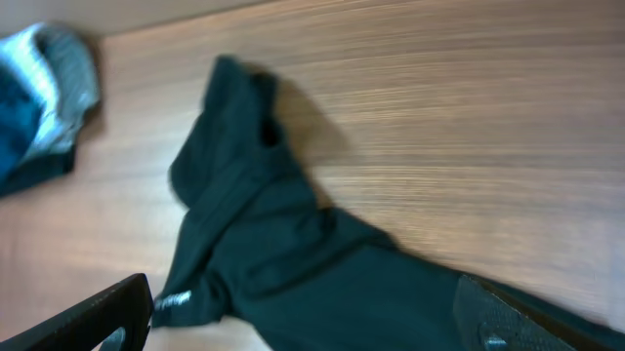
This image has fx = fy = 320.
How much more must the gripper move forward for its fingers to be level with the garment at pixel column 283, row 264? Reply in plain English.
Approximately 211 mm.
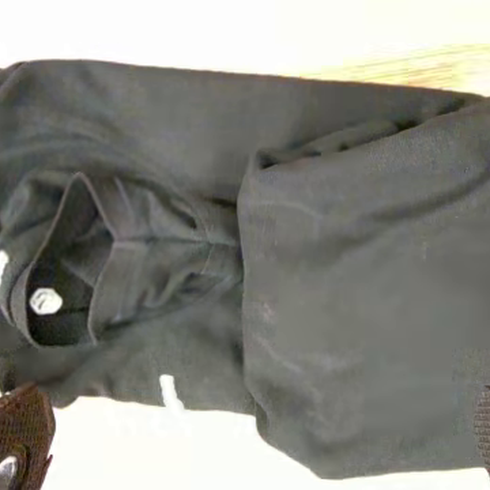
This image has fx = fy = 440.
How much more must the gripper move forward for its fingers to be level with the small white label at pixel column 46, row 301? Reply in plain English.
Approximately 167 mm.
